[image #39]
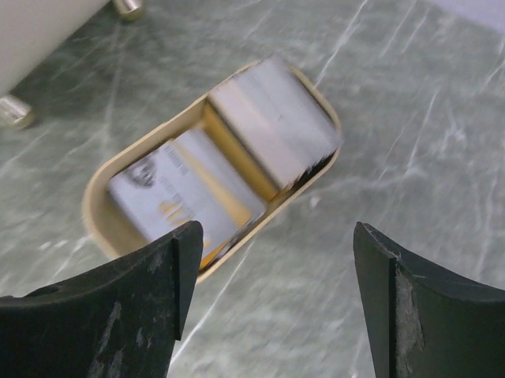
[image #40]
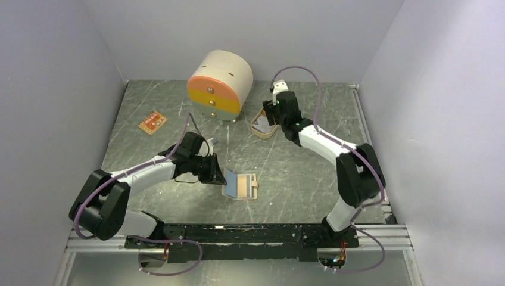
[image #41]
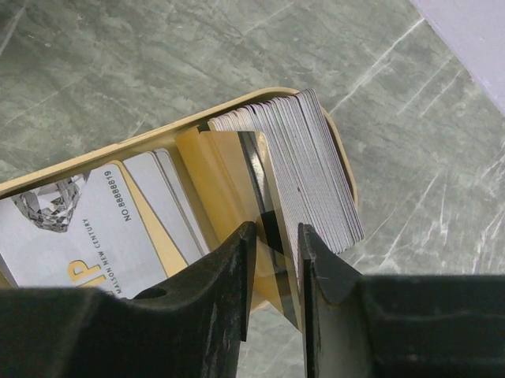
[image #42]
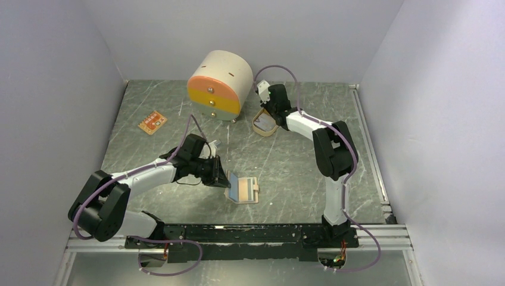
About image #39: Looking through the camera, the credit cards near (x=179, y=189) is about 25.8 centimeters away.
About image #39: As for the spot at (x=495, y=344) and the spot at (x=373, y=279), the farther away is the spot at (x=373, y=279).
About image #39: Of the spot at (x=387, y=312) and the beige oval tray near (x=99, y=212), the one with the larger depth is the beige oval tray near (x=99, y=212).
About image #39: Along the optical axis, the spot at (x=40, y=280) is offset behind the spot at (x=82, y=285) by 17.5 centimeters.
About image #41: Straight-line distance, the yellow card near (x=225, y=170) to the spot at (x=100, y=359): 12.0 centimeters.
